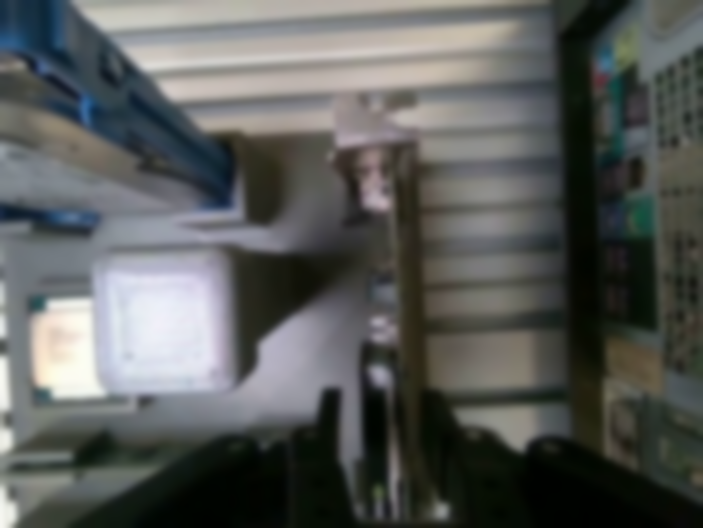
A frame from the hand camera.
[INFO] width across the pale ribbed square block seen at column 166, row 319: 27 mm
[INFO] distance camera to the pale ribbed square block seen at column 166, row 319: 83 mm
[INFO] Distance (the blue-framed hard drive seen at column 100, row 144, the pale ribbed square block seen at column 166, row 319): 57 mm
